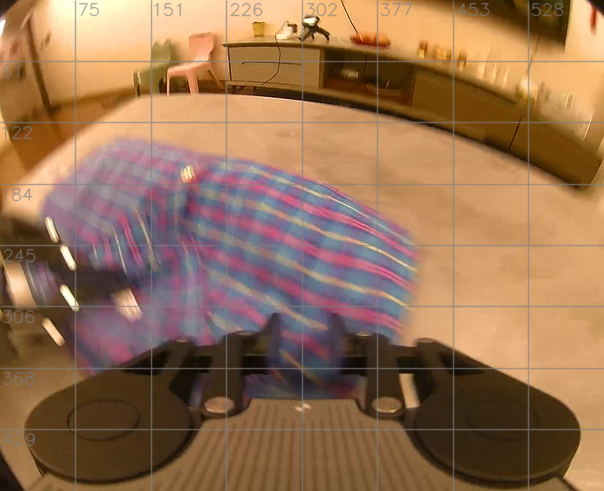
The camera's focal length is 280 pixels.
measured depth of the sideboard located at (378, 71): 1.335 m
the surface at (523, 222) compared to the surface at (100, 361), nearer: the surface at (100, 361)
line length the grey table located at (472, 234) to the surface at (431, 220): 0.047 m
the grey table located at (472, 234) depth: 0.247 m
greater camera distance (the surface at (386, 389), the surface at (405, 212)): the surface at (405, 212)
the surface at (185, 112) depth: 0.455 m
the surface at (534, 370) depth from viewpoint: 0.151 m
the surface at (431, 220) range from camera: 0.259 m
